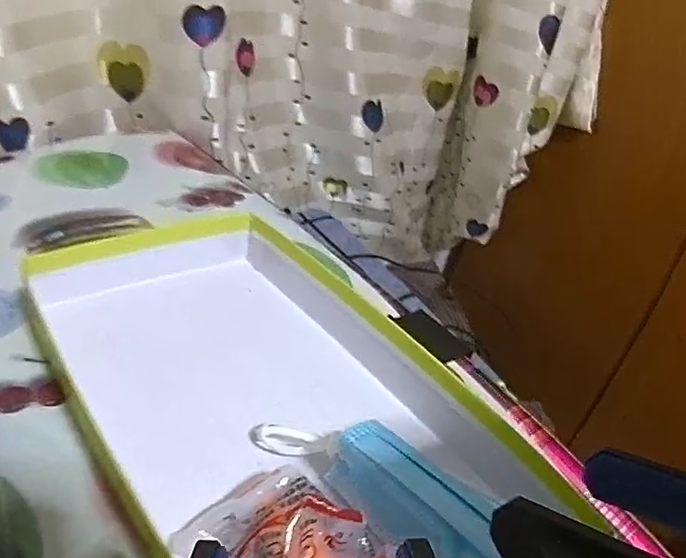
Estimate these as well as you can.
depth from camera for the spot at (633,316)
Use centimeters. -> 85.0
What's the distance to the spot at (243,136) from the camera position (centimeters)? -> 69.2
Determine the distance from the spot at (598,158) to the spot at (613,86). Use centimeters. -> 12.8
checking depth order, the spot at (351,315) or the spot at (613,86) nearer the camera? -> spot at (351,315)
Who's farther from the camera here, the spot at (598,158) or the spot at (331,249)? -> spot at (598,158)
